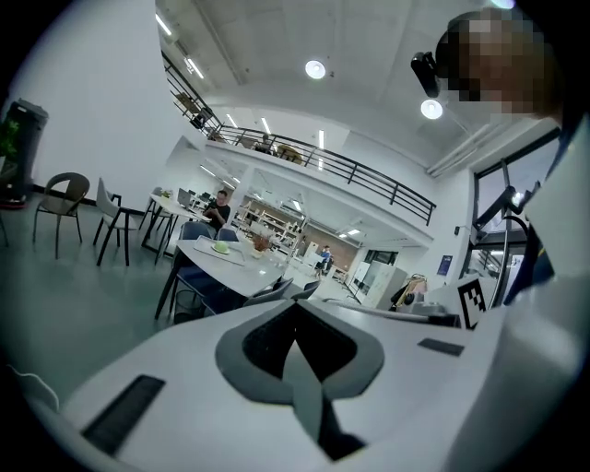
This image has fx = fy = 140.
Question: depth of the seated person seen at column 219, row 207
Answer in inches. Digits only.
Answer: 94.0

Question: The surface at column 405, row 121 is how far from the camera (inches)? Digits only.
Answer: 113.3

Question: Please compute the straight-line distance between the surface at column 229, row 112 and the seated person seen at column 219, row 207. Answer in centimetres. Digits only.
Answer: 732.4

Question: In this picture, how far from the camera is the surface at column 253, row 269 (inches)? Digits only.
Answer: 40.1

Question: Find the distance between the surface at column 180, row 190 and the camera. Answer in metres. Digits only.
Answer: 1.604

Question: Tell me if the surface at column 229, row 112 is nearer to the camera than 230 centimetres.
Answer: no

